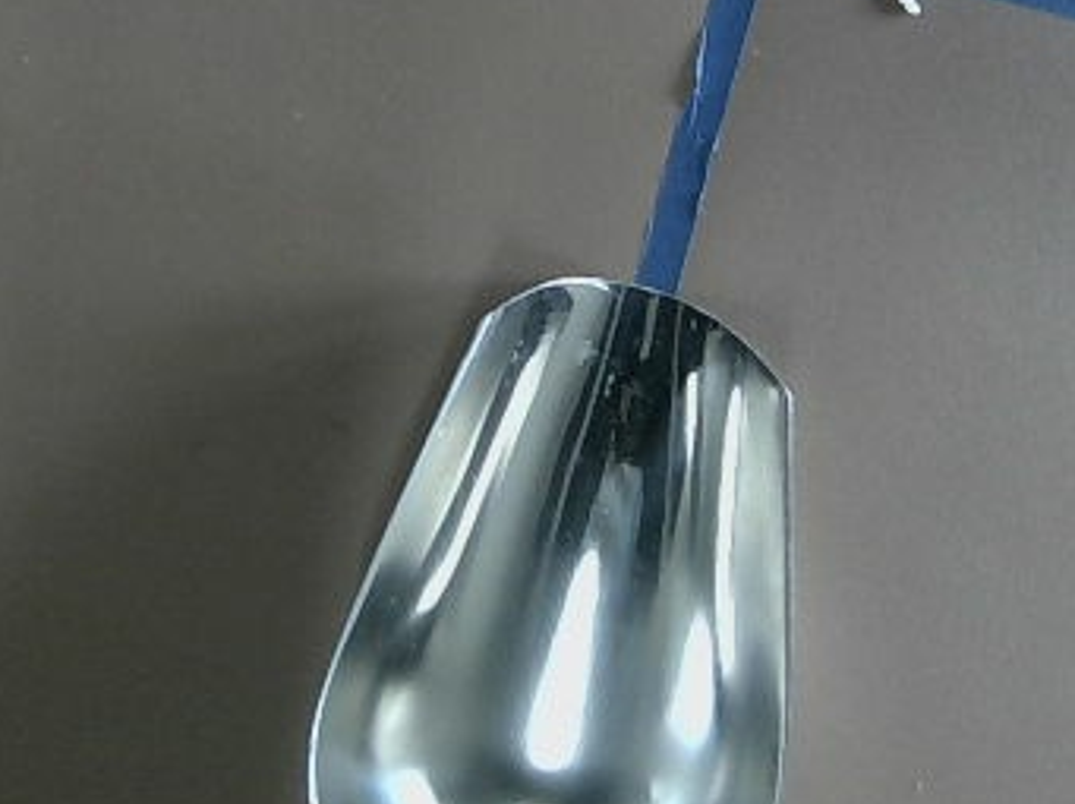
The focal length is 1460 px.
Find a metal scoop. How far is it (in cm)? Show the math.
Pixel: (550, 717)
Opposite edges: (347, 623), (785, 629)
Size in pixels = √((785 − 347)² + (629 − 623)²) = 438 px
Actual size ≈ 9.7 cm
Distance = focal length × actual size ÷ size in pixels = 1460 × 9.7 ÷ 438 = 32.3 cm
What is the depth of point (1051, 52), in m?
0.338
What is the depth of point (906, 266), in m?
0.339
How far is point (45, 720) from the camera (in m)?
0.339
